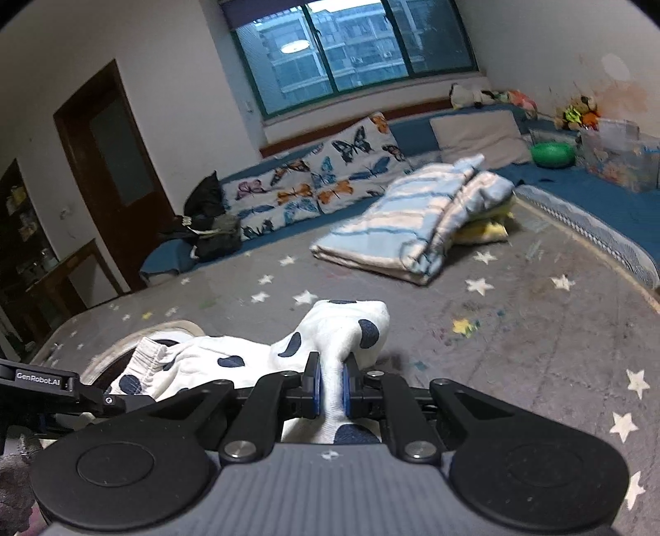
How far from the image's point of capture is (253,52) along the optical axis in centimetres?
211.6

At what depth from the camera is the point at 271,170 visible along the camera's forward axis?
180.3cm

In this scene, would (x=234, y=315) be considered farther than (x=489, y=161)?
No

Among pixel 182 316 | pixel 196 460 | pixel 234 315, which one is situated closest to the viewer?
pixel 196 460

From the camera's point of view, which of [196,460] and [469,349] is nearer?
[196,460]

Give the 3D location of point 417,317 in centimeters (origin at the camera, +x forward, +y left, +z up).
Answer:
(26.5, -7.9, -2.9)

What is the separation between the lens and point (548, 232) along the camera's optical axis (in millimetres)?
299

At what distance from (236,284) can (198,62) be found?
81.40 inches

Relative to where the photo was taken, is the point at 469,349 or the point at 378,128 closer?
the point at 469,349

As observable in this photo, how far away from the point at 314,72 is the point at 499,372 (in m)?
2.84

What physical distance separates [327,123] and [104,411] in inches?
98.62

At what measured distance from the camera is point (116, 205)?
2309mm

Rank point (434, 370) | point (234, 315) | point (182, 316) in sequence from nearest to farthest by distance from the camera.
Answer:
1. point (434, 370)
2. point (234, 315)
3. point (182, 316)

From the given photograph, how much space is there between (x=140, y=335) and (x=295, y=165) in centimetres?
157.8

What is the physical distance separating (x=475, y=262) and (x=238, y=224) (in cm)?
161.4

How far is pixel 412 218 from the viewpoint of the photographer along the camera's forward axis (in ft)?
1.05

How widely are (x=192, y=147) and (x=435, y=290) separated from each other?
218.9 cm

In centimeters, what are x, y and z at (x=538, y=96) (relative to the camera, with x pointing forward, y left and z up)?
(145.1, -147.0, 131.2)

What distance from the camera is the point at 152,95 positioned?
1.66m

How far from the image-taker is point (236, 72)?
6.269 feet

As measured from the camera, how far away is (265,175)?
1812 mm

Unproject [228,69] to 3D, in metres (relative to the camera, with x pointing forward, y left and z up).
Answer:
(1.728, 0.721, 1.551)

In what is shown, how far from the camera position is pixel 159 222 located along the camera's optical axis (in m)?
2.32
